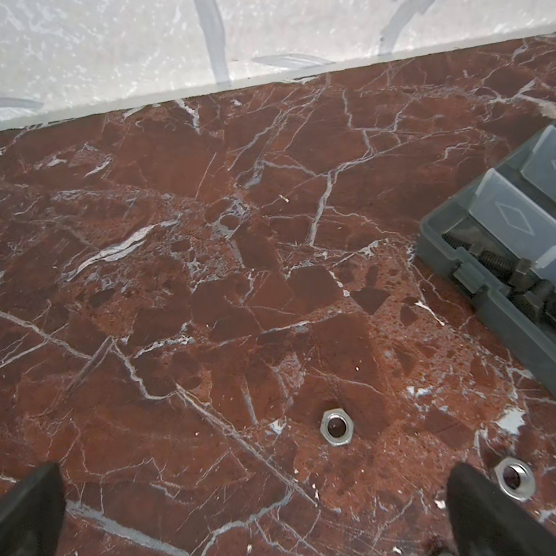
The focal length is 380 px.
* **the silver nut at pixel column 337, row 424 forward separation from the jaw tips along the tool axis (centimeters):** 15.2
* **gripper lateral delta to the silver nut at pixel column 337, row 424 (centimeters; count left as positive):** -6.4
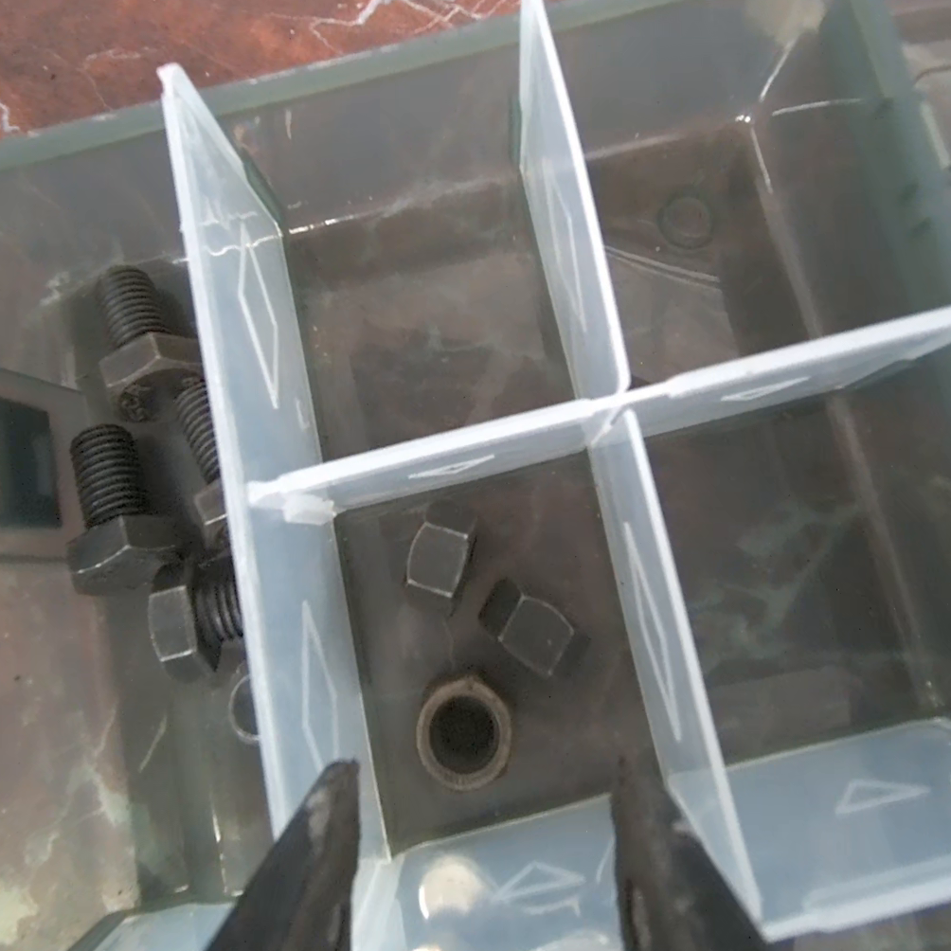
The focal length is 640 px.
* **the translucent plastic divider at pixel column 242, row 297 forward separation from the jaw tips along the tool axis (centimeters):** 5.7
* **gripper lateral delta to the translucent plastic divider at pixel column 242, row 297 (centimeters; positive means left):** +4.2
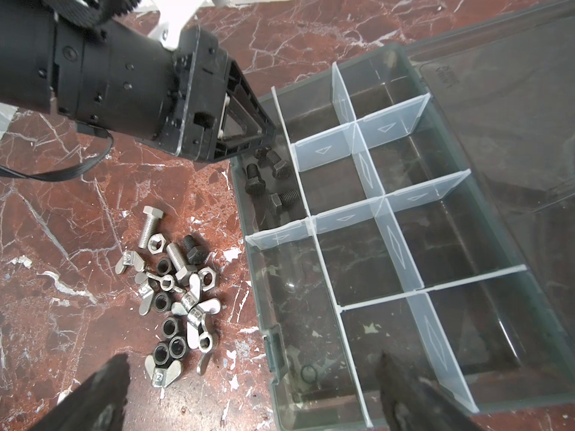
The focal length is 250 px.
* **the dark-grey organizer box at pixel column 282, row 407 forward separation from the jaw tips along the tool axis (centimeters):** 5.8
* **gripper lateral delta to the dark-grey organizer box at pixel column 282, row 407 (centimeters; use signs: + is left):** -2.9
